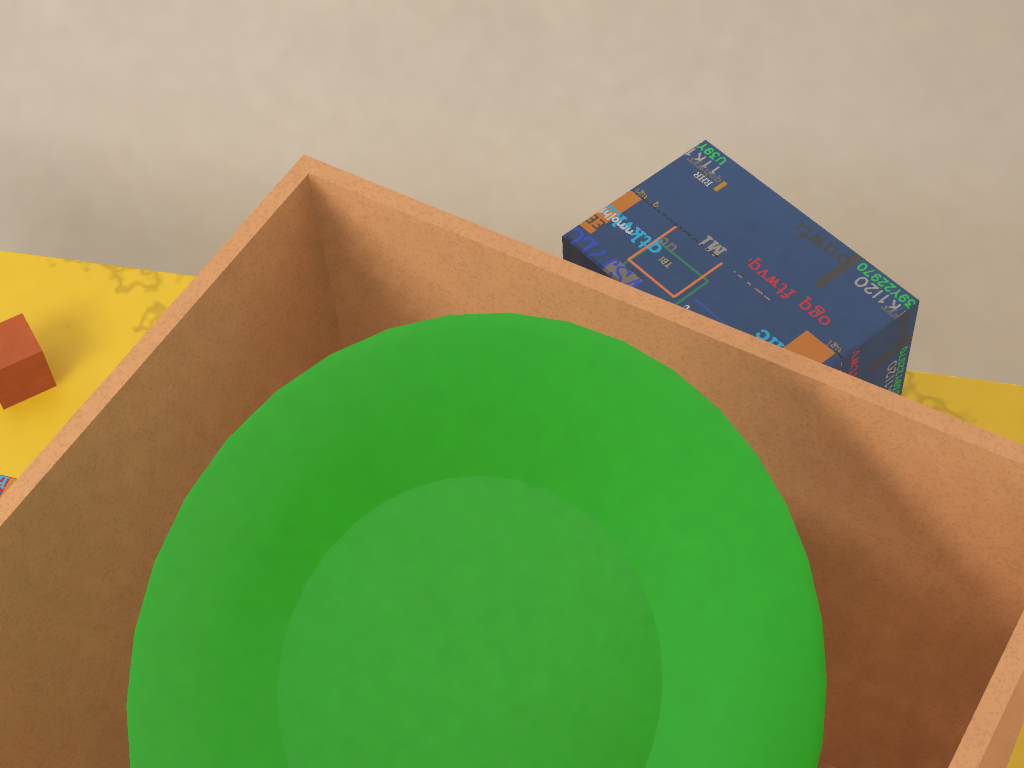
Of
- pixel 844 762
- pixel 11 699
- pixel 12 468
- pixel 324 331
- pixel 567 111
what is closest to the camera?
pixel 11 699

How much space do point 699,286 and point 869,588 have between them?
110 mm

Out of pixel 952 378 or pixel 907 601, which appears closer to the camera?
pixel 907 601

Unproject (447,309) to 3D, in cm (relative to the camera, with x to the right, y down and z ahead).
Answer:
(-2.1, -2.4, 58.5)

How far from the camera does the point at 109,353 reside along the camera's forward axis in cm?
81.5

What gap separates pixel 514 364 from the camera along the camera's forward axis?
47.6 centimetres

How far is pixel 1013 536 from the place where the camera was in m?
0.52

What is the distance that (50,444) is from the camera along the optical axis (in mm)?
511

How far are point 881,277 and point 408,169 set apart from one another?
18.27 inches

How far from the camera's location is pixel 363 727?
46.6 centimetres

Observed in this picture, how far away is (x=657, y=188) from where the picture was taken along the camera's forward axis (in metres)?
0.62

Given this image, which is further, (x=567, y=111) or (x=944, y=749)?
(x=567, y=111)

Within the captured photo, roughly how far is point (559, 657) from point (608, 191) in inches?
21.04

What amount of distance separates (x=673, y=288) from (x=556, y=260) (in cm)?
6.4

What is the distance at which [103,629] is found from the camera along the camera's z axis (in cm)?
56.6

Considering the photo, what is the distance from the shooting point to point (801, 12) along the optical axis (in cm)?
86.7

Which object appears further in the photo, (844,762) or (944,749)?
(844,762)

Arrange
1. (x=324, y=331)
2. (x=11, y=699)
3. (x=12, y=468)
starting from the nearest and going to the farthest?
(x=11, y=699) < (x=324, y=331) < (x=12, y=468)

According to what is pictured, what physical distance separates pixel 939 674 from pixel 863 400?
5.04 inches

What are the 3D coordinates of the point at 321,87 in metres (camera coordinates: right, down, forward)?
(-0.101, -0.158, 0.976)

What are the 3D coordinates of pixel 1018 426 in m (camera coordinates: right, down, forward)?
(0.211, 0.018, 0.766)

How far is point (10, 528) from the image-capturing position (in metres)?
0.50

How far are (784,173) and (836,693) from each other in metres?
0.39
